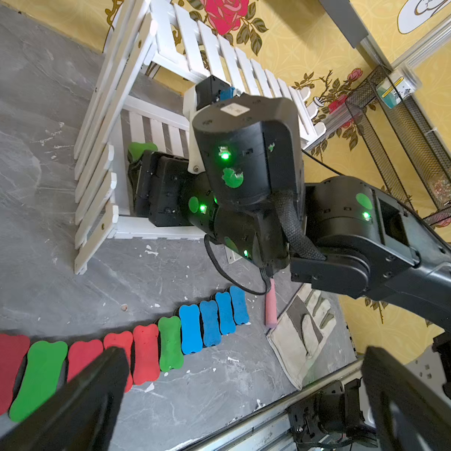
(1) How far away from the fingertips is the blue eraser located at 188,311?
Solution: 359mm.
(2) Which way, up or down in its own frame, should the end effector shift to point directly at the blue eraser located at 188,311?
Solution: Down.
